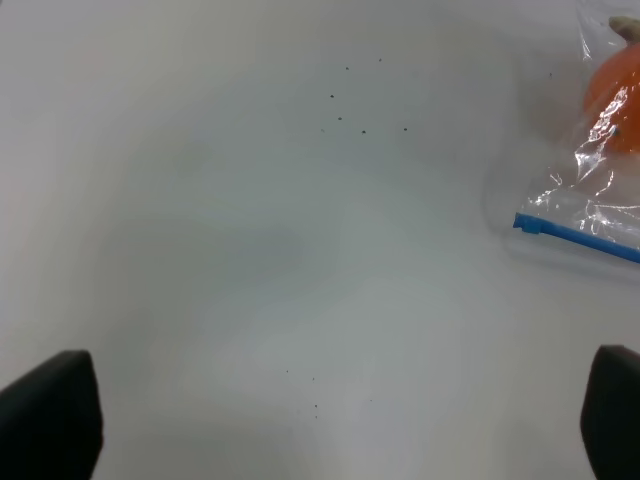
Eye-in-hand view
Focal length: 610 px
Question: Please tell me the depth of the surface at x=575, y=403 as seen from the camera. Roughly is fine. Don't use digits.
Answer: Thirty-seven centimetres.

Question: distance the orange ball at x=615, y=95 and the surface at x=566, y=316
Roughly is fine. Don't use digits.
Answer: Twenty centimetres.

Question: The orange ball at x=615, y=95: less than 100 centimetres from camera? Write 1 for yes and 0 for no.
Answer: 1

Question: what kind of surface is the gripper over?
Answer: A plain, smooth, pale grey-white surface with a few small dark specks on it.

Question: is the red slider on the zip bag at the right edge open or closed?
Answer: The slider on that bag is blue, not red, and I can't tell for sure whether the bag is fully closed.

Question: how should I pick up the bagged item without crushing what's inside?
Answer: Grip gently, or pinch loose plastic

